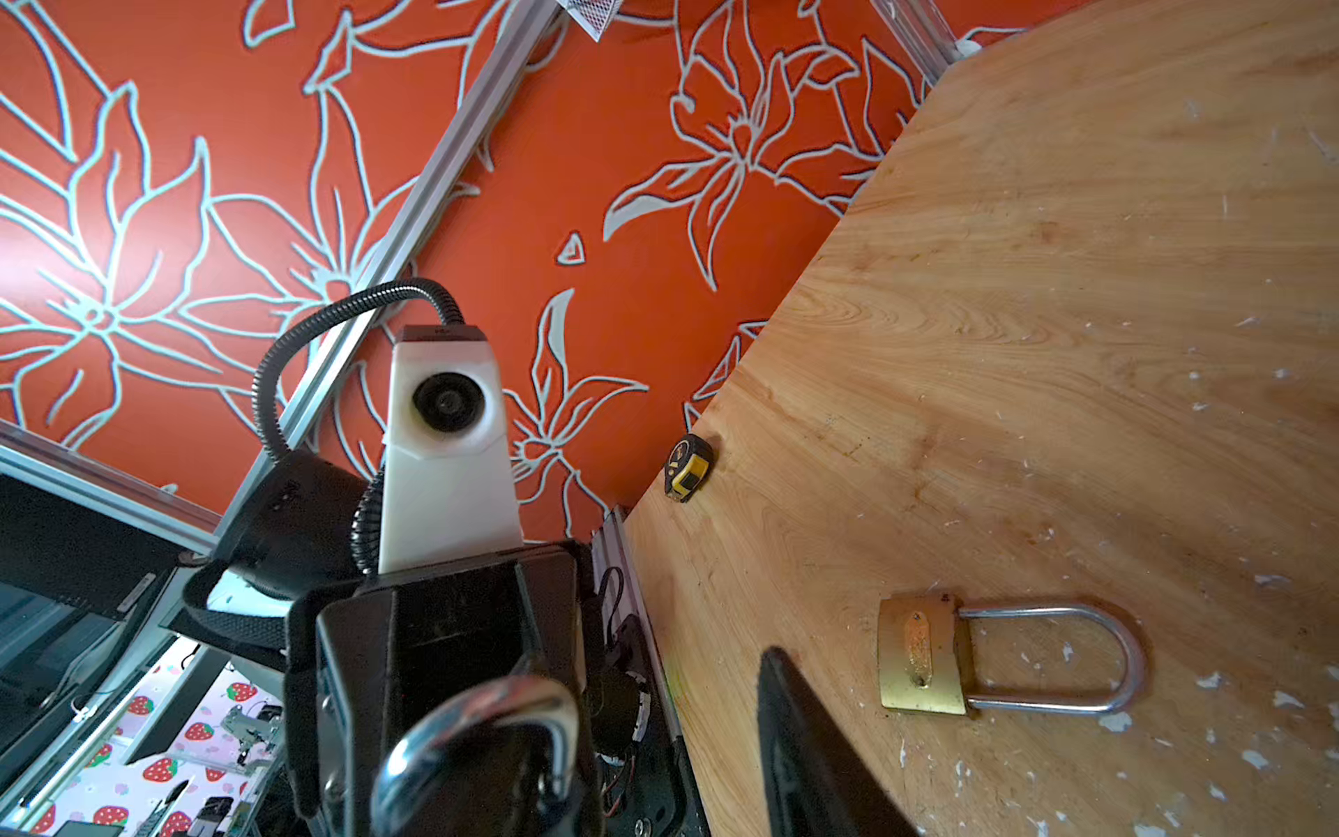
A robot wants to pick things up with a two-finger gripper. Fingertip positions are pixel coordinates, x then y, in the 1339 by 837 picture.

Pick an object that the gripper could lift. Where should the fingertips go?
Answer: [[944, 581], [976, 746]]

